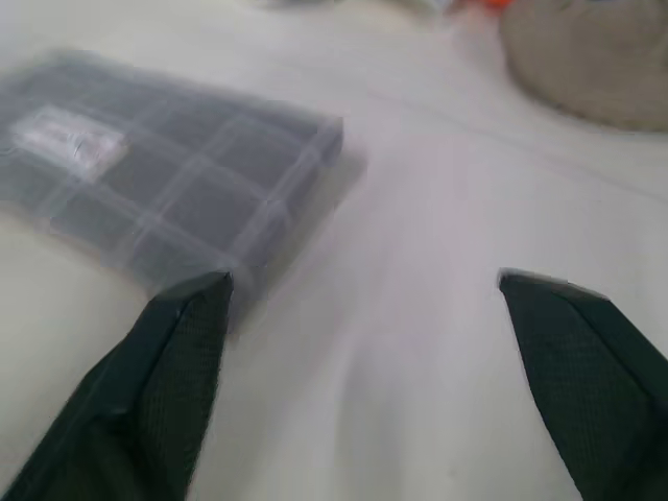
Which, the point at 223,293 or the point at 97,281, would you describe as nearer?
the point at 223,293

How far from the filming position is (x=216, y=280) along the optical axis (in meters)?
0.09

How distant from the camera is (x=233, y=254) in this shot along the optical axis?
0.18m

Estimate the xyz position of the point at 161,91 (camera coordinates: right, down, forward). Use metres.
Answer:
(-0.100, -0.094, 0.246)

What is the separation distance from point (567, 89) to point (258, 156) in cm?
22.5

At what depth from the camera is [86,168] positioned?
20.4 cm

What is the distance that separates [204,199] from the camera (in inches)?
7.59

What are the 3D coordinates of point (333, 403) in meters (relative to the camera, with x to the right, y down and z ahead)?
(0.002, 0.058, 0.154)

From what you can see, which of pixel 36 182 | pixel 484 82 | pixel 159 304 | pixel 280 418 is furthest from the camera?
pixel 484 82

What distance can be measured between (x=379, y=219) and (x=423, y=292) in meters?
0.05

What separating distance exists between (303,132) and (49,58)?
18.6cm

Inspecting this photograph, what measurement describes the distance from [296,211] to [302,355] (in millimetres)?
75

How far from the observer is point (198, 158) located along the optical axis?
20.9 cm

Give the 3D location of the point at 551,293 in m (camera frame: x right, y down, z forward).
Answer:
(0.044, 0.009, 0.081)

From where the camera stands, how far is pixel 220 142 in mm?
217

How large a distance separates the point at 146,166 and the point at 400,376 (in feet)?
0.51

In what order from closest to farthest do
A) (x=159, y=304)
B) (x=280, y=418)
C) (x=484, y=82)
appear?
(x=159, y=304) < (x=280, y=418) < (x=484, y=82)

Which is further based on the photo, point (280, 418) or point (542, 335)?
point (280, 418)

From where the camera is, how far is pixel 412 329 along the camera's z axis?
175 millimetres

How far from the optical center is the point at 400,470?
0.14 m

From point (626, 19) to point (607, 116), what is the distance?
0.199 ft

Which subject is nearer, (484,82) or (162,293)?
(162,293)

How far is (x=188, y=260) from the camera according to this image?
0.17 m
